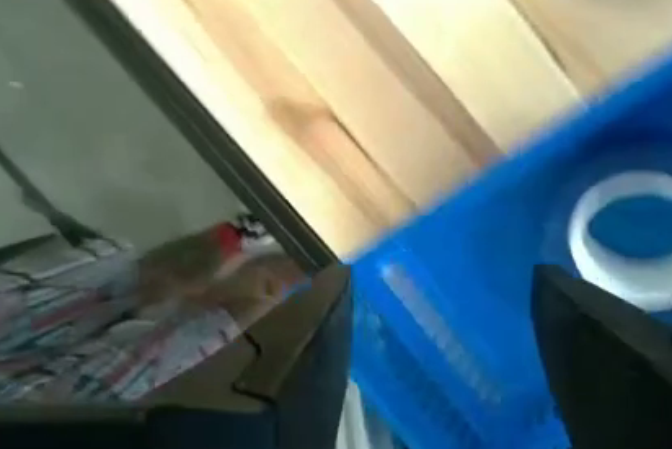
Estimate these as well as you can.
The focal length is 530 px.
The white tape roll at pixel 645,239, left of the hand or right of it?
Easy: right.
Please report the distance between the lens and the white tape roll at pixel 645,239. (Unit: cm)
Around 19.0 cm.
